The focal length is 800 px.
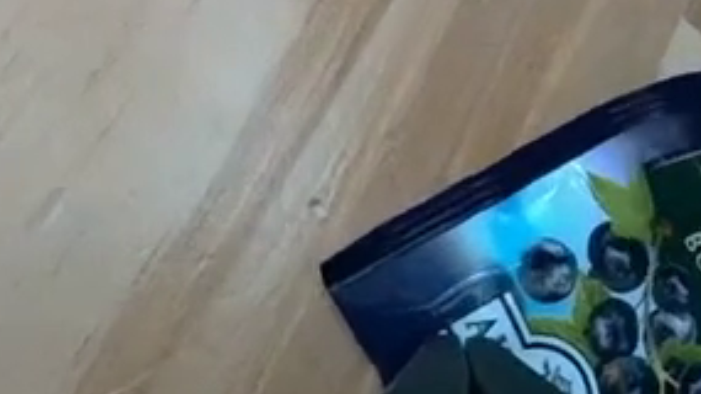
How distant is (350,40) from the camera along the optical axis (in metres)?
0.108

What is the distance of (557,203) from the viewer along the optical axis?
0.359 ft

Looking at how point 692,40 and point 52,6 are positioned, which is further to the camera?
point 692,40

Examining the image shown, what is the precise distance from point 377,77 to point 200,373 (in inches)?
1.77

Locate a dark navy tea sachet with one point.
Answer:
(640, 274)

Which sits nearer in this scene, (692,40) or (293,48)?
(293,48)

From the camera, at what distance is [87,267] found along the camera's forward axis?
95mm

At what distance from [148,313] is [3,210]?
0.020m

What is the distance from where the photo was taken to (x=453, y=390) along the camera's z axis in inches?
3.33

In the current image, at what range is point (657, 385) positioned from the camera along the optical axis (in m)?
0.111

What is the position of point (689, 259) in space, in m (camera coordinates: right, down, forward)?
(0.049, 0.009, 0.113)

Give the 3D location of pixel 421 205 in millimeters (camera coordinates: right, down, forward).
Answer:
(10, 1, 107)

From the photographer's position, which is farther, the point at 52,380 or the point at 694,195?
the point at 694,195

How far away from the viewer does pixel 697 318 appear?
0.113 meters

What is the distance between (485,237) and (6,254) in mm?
59

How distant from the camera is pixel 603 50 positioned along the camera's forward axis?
4.78 inches

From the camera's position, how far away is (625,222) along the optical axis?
11.1 cm

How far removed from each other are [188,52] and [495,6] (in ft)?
0.147
